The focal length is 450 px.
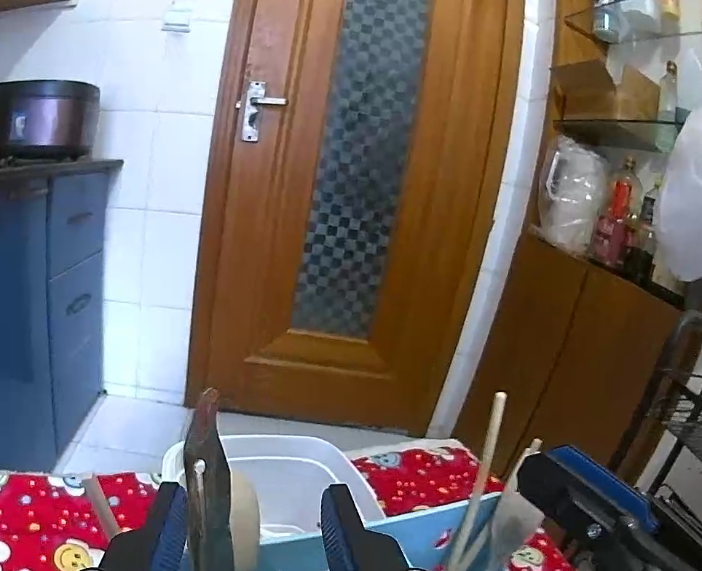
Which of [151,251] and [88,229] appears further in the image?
[151,251]

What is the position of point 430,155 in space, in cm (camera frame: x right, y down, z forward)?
(24.6, -39.5, 131.1)

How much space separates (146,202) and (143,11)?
0.61 m

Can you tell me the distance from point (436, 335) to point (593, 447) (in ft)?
2.34

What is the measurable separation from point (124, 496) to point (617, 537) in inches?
13.11

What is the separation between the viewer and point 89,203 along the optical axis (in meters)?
1.04

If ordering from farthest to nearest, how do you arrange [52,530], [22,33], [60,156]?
[22,33] > [60,156] > [52,530]

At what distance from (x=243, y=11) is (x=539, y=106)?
2.957ft

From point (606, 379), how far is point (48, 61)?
1.68 m

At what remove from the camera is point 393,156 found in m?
1.30

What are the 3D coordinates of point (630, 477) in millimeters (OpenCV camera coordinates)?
(555, 316, 681)

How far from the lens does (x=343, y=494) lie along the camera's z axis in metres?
0.10

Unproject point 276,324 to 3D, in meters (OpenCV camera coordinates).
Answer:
(-0.227, 0.118, 1.358)

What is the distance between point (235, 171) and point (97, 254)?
0.46 meters

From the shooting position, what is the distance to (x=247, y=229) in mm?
1265

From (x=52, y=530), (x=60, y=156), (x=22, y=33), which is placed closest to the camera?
(x=52, y=530)

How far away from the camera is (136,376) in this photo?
1.35m

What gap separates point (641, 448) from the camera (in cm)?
67.8

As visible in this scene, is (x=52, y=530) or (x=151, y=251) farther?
(x=151, y=251)

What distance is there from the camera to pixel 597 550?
0.12 m

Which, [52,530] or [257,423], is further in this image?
[257,423]

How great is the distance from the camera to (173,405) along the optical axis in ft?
4.55

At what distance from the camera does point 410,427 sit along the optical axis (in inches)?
60.98
